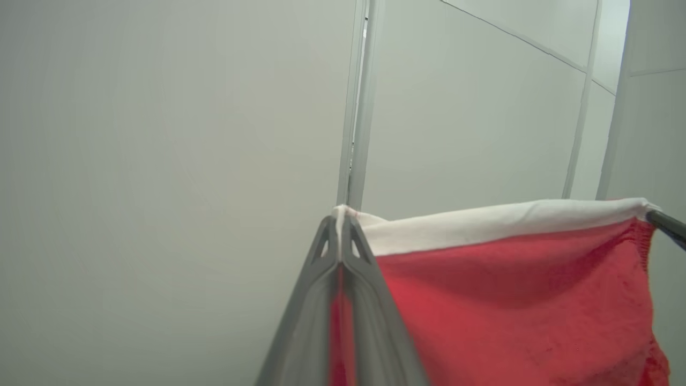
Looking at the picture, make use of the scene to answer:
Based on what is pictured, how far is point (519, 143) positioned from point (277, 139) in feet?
2.752

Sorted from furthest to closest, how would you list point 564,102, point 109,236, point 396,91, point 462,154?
point 564,102
point 462,154
point 396,91
point 109,236

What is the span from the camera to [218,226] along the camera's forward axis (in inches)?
21.99

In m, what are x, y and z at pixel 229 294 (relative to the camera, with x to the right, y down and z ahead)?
(-0.254, 0.241, 0.586)

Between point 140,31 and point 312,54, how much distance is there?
12.67 inches

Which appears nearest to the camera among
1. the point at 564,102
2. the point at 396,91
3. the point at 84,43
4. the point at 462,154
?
the point at 84,43

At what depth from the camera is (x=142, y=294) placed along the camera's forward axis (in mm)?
507

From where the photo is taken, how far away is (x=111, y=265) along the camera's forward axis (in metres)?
0.478

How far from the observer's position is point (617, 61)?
1.085m

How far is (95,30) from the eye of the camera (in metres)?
0.411

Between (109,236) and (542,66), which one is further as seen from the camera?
(542,66)

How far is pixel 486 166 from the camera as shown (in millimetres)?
876

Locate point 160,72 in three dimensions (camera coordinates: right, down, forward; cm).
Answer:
(-33.2, -20.9, 46.7)

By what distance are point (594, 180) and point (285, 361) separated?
5.020 ft

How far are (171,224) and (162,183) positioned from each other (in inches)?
3.25

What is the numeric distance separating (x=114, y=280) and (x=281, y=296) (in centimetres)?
33.6

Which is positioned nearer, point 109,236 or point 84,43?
point 84,43

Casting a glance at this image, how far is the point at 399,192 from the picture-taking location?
755 mm

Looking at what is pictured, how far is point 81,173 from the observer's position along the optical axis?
43.9cm

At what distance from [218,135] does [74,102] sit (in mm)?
232

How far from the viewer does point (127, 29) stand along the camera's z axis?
431 millimetres

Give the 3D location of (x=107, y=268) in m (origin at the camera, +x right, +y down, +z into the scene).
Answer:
(-0.441, 0.153, 0.475)
